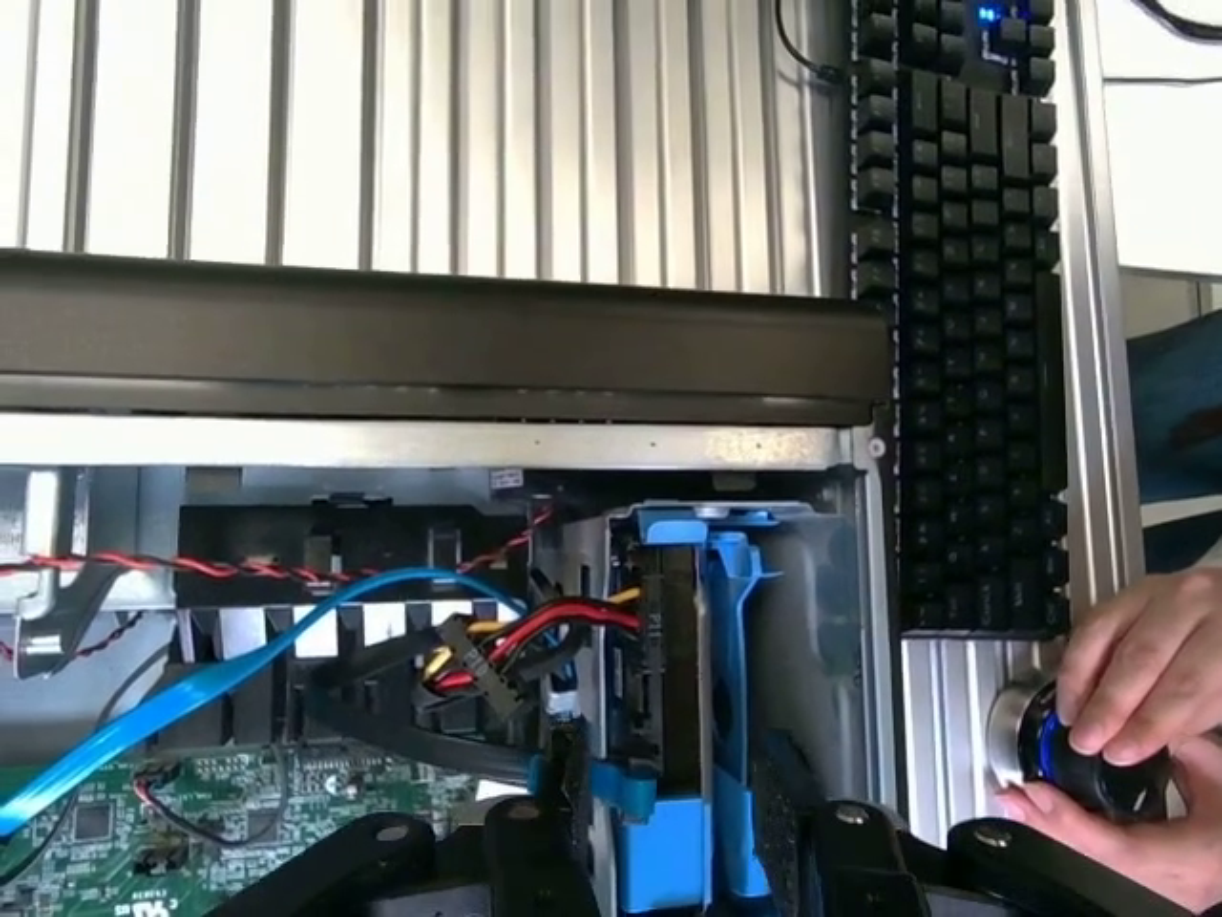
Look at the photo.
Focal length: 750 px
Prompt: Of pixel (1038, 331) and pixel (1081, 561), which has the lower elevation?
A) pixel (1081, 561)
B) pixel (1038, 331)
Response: A)

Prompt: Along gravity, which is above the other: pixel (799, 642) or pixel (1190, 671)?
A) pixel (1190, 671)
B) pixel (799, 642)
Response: B)

